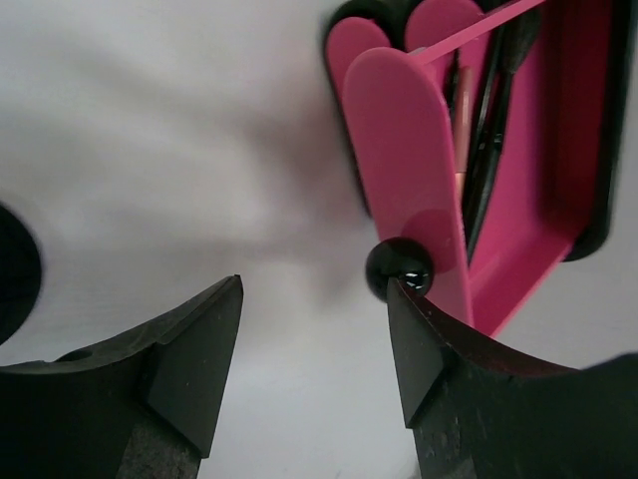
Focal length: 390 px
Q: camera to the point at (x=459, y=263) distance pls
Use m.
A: 0.164 m
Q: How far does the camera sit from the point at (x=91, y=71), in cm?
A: 17.0 cm
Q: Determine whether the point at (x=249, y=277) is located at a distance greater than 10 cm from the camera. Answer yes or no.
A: Yes
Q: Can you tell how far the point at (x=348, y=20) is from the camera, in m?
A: 0.269 m
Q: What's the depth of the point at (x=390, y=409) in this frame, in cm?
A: 45.9 cm
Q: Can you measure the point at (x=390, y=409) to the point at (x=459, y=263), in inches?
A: 13.9 in
